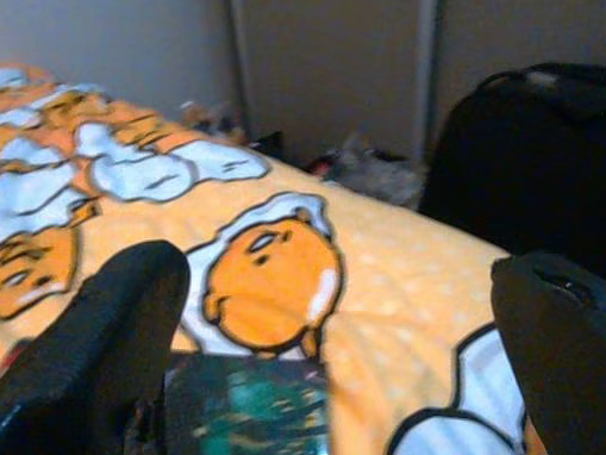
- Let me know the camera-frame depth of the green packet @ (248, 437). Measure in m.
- 0.267m or so.
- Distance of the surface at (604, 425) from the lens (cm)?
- It's roughly 6.7cm from the lens.
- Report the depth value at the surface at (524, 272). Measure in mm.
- Looks like 91mm.
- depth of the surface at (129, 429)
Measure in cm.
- 7.1cm.
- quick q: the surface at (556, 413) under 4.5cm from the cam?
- nope
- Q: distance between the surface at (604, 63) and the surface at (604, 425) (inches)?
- About 38.5in, straight-line.
